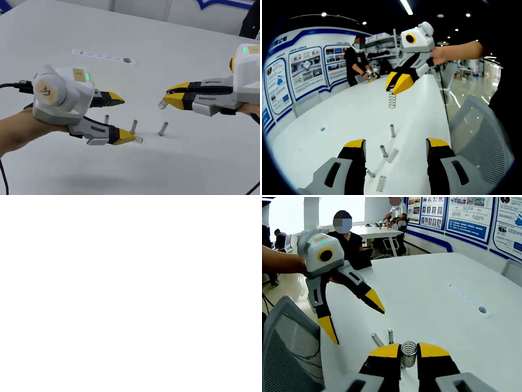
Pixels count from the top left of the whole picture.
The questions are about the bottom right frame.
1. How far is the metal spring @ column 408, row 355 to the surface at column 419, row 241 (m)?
4.098
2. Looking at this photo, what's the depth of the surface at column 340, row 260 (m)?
0.221
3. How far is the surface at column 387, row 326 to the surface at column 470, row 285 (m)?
0.499
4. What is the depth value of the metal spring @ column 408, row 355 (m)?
0.112
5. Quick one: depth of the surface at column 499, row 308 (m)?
0.422
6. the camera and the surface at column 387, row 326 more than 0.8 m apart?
No.
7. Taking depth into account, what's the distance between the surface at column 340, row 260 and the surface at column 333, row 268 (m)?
0.021
